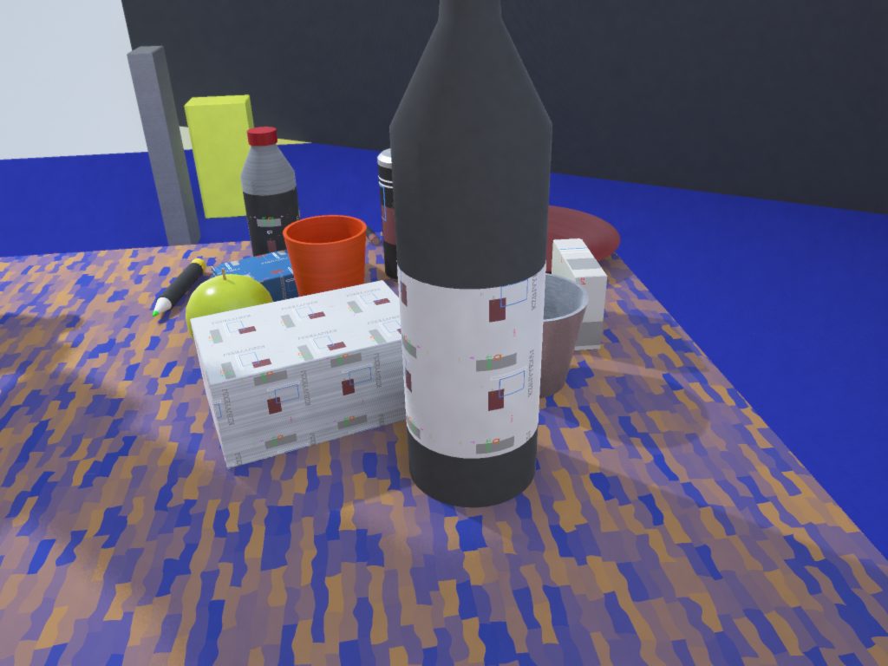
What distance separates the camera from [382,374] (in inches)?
20.52

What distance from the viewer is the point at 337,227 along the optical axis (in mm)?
666

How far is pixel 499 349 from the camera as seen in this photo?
409 mm

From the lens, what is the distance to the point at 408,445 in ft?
1.577

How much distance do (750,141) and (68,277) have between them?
359.9cm

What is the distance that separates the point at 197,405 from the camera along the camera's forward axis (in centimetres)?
57.3

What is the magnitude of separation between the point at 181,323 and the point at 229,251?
0.183 metres

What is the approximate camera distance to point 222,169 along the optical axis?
358.1cm

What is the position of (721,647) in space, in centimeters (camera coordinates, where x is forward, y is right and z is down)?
(36.9, 14.2, 16.1)

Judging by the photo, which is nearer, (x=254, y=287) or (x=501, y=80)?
(x=501, y=80)

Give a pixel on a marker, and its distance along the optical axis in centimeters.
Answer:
(179, 286), 73.9 centimeters

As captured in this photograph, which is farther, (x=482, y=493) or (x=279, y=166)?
(x=279, y=166)

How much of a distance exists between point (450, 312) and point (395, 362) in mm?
133

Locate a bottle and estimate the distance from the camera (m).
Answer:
(268, 192), 0.753 m

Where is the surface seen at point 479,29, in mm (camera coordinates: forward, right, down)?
(351, 17, -148)

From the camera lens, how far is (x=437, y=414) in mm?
435

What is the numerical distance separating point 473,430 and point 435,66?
207 mm

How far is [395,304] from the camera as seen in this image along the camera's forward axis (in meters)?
0.564

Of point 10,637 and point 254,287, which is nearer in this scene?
point 10,637
